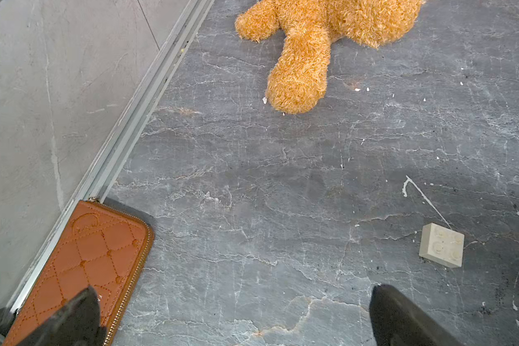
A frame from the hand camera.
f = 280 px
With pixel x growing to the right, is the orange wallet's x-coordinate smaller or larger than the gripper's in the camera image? Smaller
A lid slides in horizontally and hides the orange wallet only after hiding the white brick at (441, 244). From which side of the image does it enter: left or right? Right
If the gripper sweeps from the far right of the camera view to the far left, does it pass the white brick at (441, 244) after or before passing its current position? Before
